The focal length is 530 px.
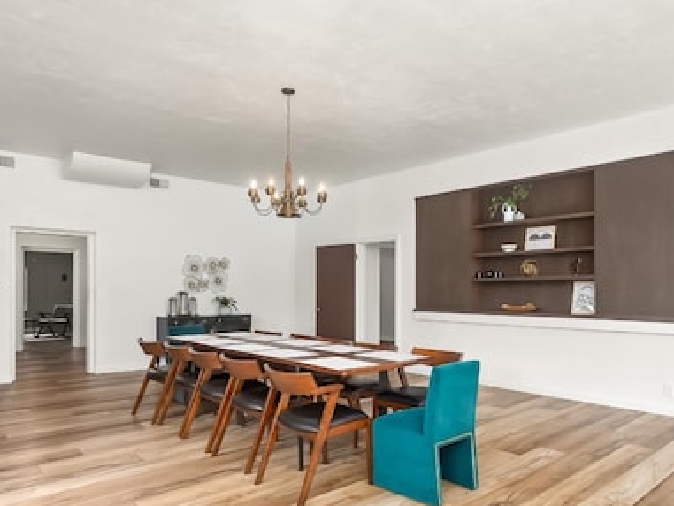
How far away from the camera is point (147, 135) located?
5.84 m

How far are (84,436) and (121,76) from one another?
9.20ft

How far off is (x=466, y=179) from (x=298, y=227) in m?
3.52

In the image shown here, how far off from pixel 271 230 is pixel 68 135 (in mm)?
3615

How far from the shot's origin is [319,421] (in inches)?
120

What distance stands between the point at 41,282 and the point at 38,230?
796 cm

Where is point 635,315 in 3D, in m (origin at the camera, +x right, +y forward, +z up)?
(2.82, 4.79, -0.60)

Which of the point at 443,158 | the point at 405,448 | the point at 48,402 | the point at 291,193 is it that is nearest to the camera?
the point at 405,448

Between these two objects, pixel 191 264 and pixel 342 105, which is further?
pixel 191 264

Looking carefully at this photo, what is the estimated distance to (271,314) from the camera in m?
8.82

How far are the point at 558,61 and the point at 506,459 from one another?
283cm

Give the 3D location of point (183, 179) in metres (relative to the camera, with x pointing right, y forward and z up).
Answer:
(-2.26, 8.01, 1.07)

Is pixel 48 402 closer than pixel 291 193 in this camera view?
No

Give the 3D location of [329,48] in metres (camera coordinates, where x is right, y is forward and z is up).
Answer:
(-0.04, 3.68, 1.38)

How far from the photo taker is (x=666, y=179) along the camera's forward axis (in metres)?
4.67

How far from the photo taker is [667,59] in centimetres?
372

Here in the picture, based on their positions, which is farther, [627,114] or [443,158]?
[443,158]

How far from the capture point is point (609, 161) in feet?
16.6

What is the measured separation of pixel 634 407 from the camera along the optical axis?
4.72 metres

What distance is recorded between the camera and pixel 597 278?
5.08 m

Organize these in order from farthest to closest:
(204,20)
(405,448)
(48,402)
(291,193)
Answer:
(48,402), (291,193), (204,20), (405,448)

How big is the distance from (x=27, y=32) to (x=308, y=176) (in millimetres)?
4332

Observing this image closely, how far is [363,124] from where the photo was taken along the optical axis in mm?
5281
